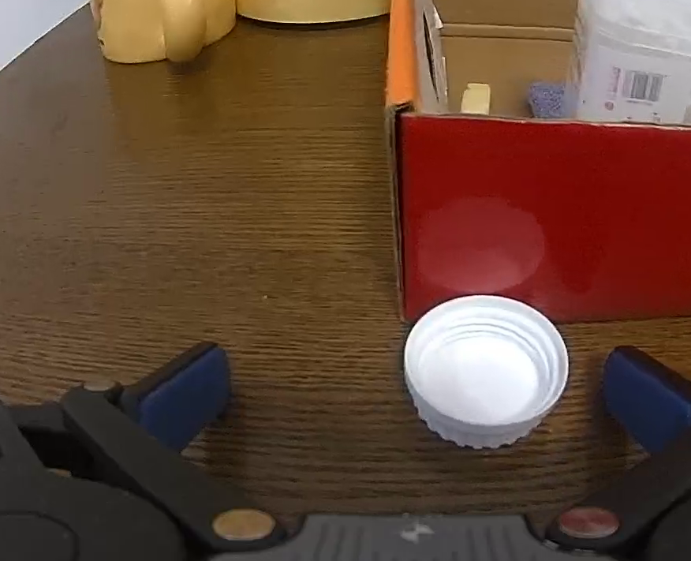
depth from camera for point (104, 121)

11.0 inches.

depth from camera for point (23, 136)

11.0 inches.

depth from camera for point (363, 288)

7.3 inches.

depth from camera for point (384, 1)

13.3 inches.

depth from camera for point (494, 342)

5.7 inches.

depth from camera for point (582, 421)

5.7 inches.

